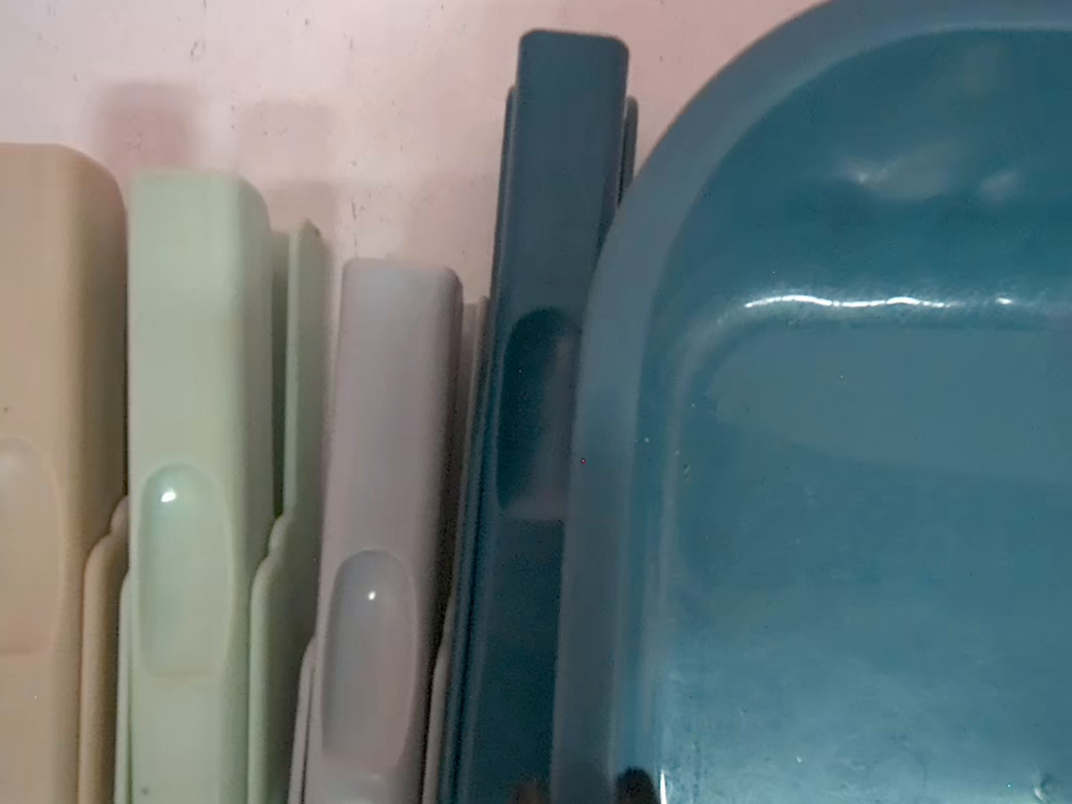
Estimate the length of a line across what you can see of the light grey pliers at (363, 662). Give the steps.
Physical span: about 2.1 cm
Edge pixels: (310, 658), (430, 669)
Span in the image = sqrt((430 - 310)^2 + (669 - 658)^2) = 121 px
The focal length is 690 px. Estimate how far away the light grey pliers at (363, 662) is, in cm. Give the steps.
Depth = focal length * physical span / span in the image = 690 * 2.1 / 121 = 12.0 cm
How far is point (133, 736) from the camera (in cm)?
11.9
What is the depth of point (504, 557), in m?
0.122
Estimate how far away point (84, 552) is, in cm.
12.2
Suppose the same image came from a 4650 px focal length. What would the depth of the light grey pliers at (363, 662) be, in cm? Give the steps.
Depth = focal length * physical span / span in the image = 4650 * 2.1 / 121 = 80.7 cm
